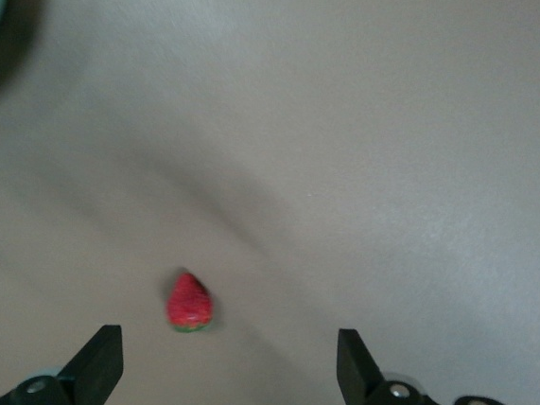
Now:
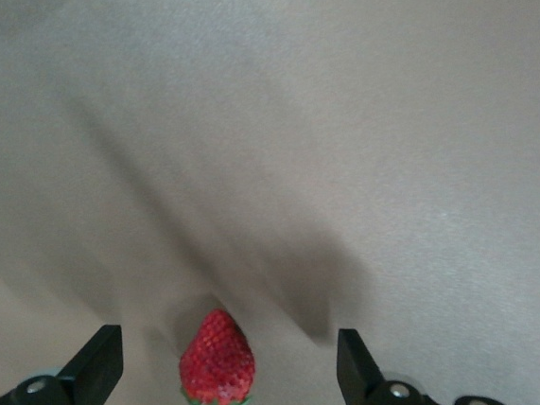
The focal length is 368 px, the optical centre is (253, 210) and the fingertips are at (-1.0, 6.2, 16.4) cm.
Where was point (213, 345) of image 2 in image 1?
[182, 292]
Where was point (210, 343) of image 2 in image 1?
[180, 290]
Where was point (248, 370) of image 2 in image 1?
[207, 304]
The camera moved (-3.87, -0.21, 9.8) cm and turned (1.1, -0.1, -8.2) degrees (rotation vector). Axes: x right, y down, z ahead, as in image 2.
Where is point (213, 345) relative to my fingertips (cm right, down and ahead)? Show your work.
Match in image 1: (182, 292)
Lens distortion: small
With the camera's turn undone = (182, 292) rotated by (-1.1, 0.1, 8.2) degrees = (171, 288)
Parallax in y = 288 − 345 = -57 px
Pixels from centre = 288 − 210 = 78 px
Depth = (focal length × move down − pixels from centre × move ahead) ÷ parallax = (368 × (-0.21) − 78 × 9.8) ÷ (-57) = (-77.28 − 764.4) ÷ (-57) = -841.68 ÷ (-57) = 14.8 cm
Right of the camera = (x − centre x) × depth ÷ focal length = (213 − 253) × 14.8 ÷ 368 = -1.6 cm
Down from the camera = (y − centre y) × depth ÷ focal length = (345 − 210) × 14.8 ÷ 368 = 5.4 cm
From the fingertips = (right, down, depth) − fingertips = (-1.6, 5.4, 14.8) − (-1.0, 6.2, 16.4) = (-0.6, -0.8, -1.6) cm
Between the fingers? yes
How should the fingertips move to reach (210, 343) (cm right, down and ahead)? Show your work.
Match in image 1: (180, 290)
Lens distortion: small
With the camera's turn undone = (180, 290) rotated by (-1.1, 0.1, 8.2) degrees = (169, 286)
Parallax in y = 286 − 343 = -57 px
Pixels from centre = 286 − 210 = 76 px
Depth = (focal length × move down − pixels from centre × move ahead) ÷ parallax = (368 × (-0.21) − 76 × 9.8) ÷ (-57) = (-77.28 − 744.8) ÷ (-57) = -822.08 ÷ (-57) = 14.4 cm
Right of the camera = (x − centre x) × depth ÷ focal length = (210 − 253) × 14.4 ÷ 368 = -1.7 cm
Down from the camera = (y − centre y) × depth ÷ focal length = (343 − 210) × 14.4 ÷ 368 = 5.2 cm
From the fingertips = (right, down, depth) − fingertips = (-1.7, 5.2, 14.4) − (-1.0, 6.2, 16.4) = (-0.7, -1.0, -2.0) cm
Between the fingers? maybe
